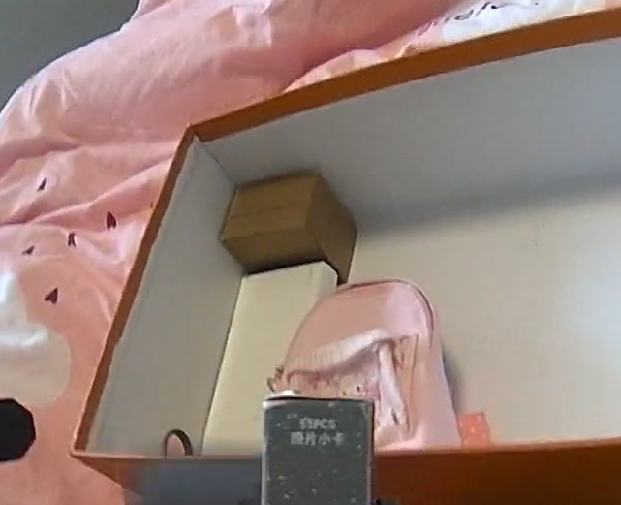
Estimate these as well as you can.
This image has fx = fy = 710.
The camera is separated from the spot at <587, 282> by 36.7 cm.
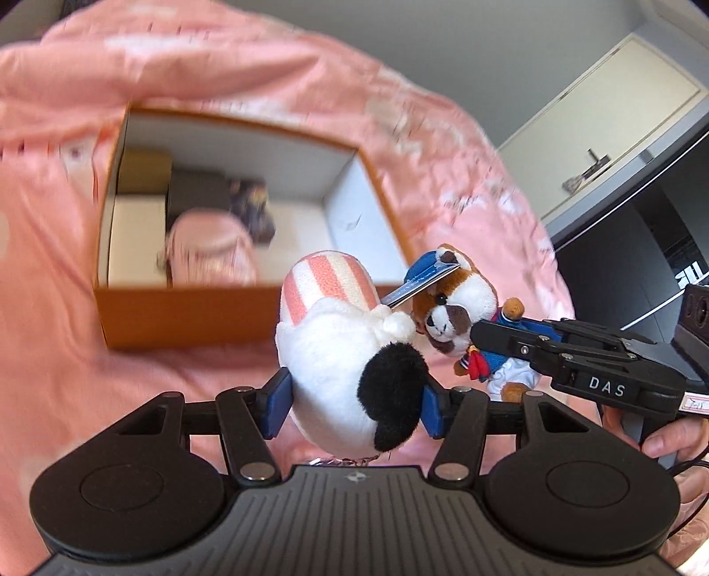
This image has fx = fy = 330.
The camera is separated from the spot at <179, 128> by 27.9 cm.
